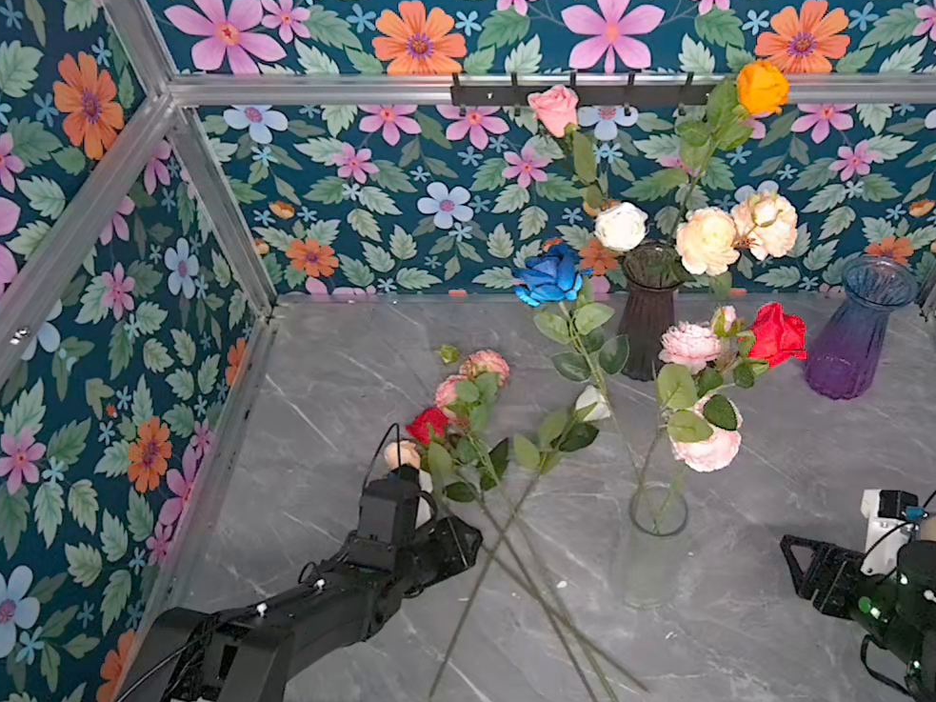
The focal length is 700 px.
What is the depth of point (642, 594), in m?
0.886
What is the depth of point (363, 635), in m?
0.643
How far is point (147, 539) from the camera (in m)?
0.938
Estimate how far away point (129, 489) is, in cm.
91.3
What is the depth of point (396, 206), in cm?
111.7
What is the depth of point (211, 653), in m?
0.485
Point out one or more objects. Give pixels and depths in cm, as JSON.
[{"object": "dark pink ribbed glass vase", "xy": [648, 272], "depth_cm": 93.0}, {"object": "cream double-bloom flower stem", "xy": [710, 239], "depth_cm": 77.6}, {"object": "red rose stem", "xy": [778, 336], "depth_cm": 59.5}, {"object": "pink rose stem", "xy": [555, 108], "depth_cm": 84.5}, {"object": "cream white rose stem", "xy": [577, 425], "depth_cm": 102.7}, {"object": "clear glass cup", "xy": [658, 516], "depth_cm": 78.9}]
